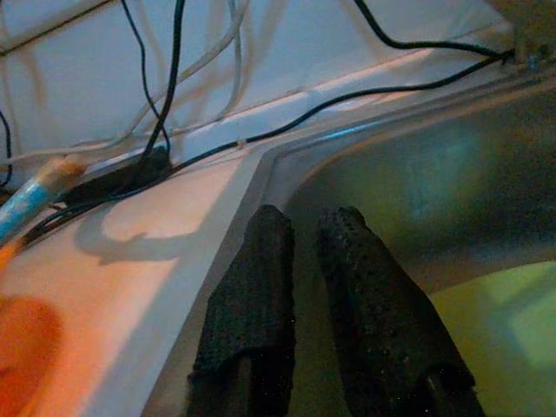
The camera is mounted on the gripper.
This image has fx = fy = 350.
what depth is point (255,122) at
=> Approx. 0.41 m
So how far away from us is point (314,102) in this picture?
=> Approx. 0.39 m
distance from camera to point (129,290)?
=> Approx. 0.23 m
